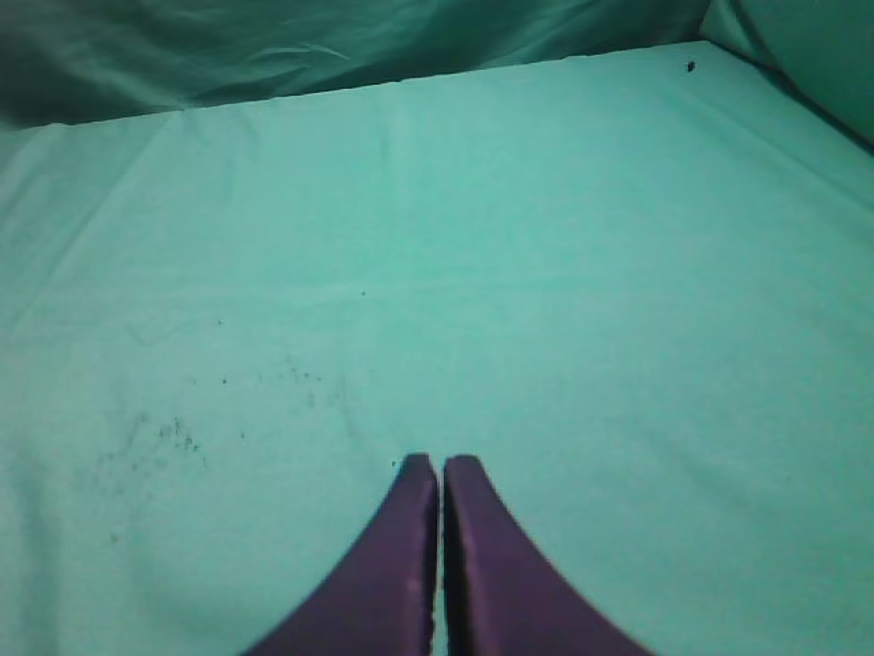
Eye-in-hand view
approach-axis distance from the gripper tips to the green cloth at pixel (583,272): 25 cm
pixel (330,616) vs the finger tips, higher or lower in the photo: lower
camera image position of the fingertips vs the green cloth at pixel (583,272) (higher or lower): lower
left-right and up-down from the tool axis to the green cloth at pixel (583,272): right: 9 cm and down: 7 cm
